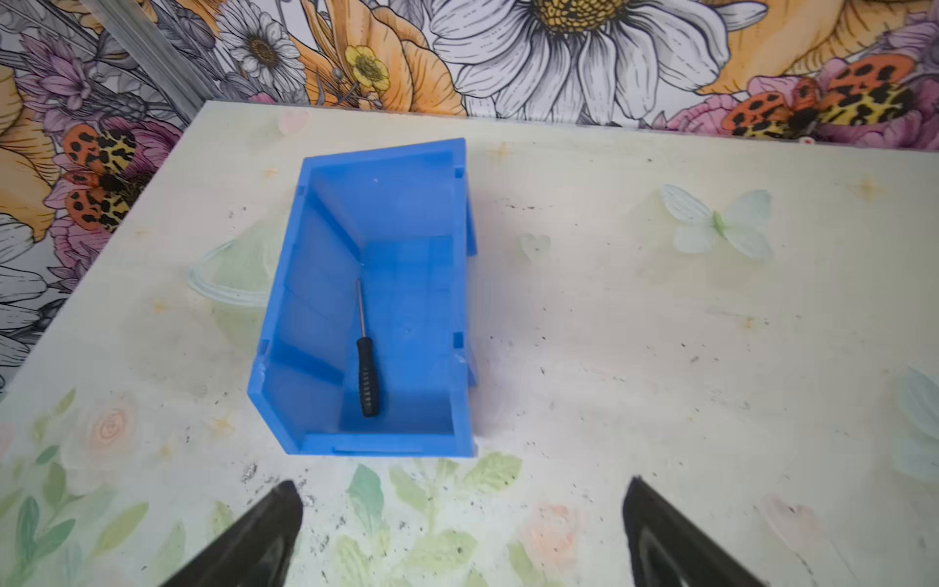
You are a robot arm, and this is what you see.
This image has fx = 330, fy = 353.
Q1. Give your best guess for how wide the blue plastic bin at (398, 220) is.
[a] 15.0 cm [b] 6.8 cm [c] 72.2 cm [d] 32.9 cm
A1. a

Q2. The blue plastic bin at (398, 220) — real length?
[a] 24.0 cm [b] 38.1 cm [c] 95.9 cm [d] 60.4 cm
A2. a

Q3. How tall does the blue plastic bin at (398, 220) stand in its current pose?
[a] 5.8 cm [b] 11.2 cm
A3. b

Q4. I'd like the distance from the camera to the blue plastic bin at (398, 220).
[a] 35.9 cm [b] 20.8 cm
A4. a

